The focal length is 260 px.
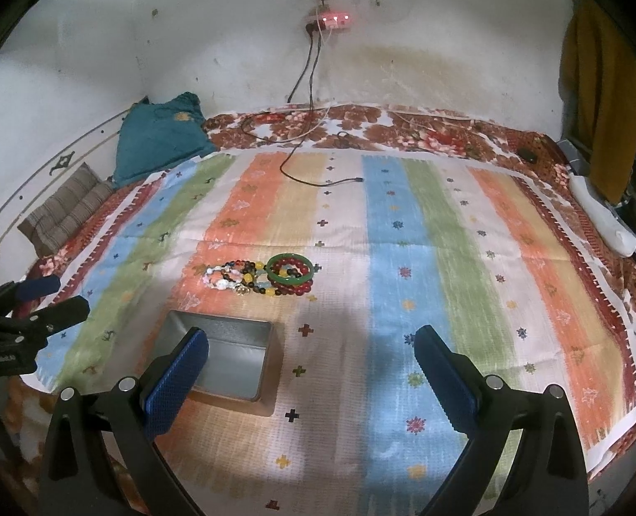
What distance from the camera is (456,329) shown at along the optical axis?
0.307 m

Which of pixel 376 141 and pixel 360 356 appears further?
pixel 376 141

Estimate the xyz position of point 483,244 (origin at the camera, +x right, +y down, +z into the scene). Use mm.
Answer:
(326, -28, 425)

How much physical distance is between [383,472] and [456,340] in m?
0.197

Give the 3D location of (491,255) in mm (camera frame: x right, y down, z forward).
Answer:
(330, -5, 404)

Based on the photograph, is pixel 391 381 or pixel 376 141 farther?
pixel 376 141

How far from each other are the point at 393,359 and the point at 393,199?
360 millimetres

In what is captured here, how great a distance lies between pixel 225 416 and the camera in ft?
0.781

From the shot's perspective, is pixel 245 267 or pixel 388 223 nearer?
pixel 245 267

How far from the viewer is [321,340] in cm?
31.2

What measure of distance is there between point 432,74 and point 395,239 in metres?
0.840

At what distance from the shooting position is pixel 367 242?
0.437m

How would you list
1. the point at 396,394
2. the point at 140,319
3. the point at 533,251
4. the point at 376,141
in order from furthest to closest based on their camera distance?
1. the point at 376,141
2. the point at 533,251
3. the point at 140,319
4. the point at 396,394

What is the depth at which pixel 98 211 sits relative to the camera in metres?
0.594

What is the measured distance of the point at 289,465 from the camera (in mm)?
194

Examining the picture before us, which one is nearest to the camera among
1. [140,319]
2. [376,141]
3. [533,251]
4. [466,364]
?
[466,364]

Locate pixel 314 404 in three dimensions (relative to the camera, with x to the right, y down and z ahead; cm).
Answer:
(-0.4, 16.4, 25.0)

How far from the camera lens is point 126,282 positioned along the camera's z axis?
38.8 cm

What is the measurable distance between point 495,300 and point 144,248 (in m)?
0.677

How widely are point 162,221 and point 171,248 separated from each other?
0.124 metres

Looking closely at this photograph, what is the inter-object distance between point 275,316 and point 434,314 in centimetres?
22.5

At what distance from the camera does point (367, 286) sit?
371 mm

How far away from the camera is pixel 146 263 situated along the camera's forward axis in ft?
1.391
